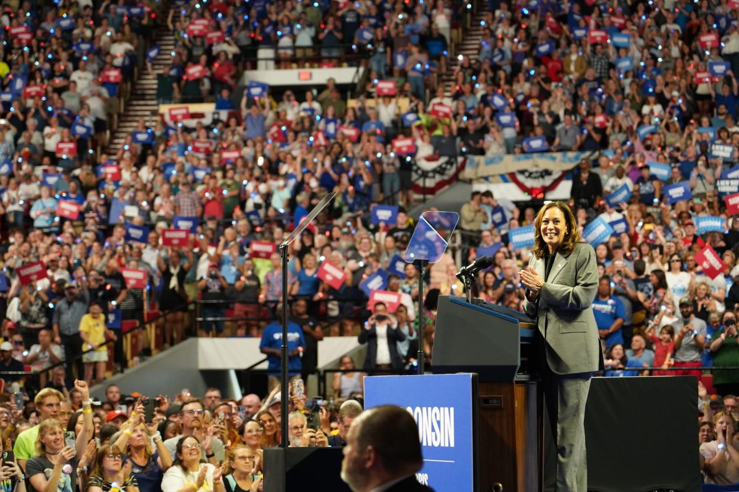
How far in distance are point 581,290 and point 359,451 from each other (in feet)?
14.0

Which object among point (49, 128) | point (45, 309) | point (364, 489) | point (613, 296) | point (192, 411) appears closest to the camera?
point (364, 489)

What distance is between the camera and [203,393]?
108 feet

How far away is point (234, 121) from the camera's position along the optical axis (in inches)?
1575

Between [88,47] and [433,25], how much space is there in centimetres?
725

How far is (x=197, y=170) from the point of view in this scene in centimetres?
3694

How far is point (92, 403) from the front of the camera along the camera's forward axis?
2097cm

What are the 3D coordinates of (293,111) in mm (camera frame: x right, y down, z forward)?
(-1289, -2291, 40029)

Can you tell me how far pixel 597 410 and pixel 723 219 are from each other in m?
13.8

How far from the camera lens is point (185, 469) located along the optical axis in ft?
52.1

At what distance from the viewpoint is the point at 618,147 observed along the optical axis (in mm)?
33066

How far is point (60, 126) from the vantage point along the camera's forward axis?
1664 inches

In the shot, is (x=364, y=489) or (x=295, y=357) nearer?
(x=364, y=489)

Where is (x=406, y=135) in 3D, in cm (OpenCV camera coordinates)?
(59, -175, 3747)

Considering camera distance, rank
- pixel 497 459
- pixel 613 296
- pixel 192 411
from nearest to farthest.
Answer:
1. pixel 497 459
2. pixel 192 411
3. pixel 613 296

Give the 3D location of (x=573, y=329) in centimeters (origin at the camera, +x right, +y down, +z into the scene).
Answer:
(97, 40, 1124)

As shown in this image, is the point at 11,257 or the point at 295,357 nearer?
the point at 295,357

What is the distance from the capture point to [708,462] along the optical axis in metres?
18.5

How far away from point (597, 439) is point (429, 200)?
874 inches

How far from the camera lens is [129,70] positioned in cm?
4599

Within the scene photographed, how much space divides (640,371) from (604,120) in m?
13.2

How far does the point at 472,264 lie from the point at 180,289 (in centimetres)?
2051
